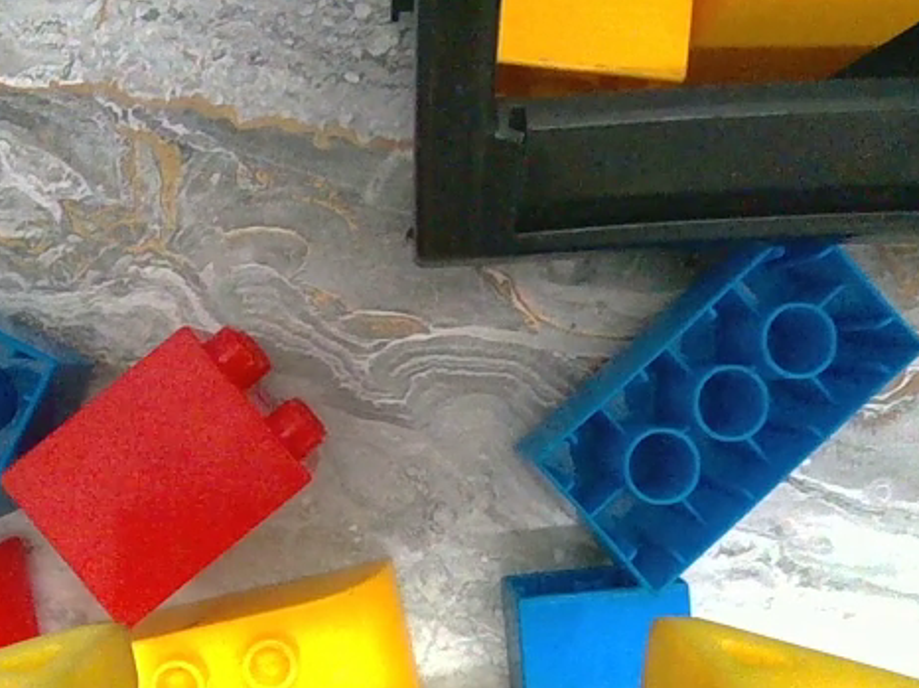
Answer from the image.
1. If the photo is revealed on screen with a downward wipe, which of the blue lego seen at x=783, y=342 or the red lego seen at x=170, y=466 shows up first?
the blue lego
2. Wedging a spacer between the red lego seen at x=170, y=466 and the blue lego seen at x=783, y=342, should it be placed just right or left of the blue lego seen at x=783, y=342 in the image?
left
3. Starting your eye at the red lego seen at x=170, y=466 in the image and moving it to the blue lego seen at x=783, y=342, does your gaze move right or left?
right
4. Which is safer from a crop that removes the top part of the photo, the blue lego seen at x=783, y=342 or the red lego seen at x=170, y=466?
the red lego
